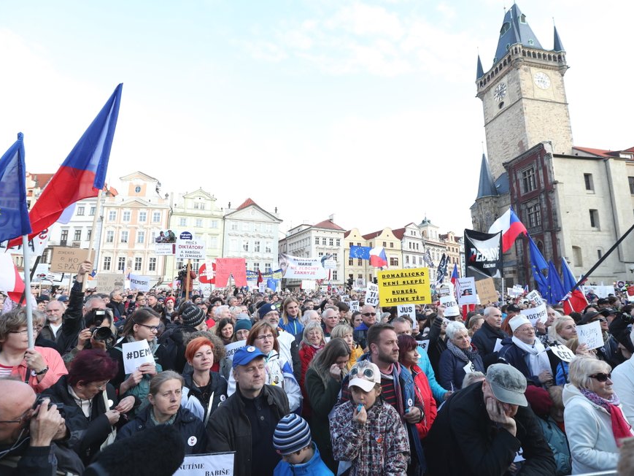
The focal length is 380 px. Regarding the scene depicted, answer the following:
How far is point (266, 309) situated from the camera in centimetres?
654

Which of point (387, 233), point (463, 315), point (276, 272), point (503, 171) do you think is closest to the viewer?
point (463, 315)

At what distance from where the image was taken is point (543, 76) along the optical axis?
49088 millimetres

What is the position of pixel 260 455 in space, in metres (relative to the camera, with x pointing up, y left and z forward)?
(-1.83, 0.47, 3.21)

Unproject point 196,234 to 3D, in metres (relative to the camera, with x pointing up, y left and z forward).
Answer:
(0.45, 17.62, 56.41)

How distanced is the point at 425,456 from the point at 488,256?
1110cm

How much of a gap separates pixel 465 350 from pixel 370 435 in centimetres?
298

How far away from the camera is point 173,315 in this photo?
8767 mm

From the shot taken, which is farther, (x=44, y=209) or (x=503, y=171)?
(x=503, y=171)

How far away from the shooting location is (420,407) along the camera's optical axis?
11.4 ft

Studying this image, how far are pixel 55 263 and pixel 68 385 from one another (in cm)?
912

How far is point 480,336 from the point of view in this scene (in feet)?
21.1

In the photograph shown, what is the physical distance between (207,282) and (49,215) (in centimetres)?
2280

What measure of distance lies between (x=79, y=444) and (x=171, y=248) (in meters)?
17.8

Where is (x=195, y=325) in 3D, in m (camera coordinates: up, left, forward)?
(-1.35, 1.87, 5.92)

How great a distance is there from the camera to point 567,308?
39.7 feet

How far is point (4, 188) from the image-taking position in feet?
14.7

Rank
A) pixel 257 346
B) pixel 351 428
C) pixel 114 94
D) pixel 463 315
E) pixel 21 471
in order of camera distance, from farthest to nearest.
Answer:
pixel 463 315, pixel 114 94, pixel 257 346, pixel 351 428, pixel 21 471

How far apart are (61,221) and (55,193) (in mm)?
2162

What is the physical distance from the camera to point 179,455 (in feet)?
5.03

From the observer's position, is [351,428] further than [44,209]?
No

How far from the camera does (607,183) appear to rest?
37.9m

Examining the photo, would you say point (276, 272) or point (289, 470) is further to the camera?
point (276, 272)
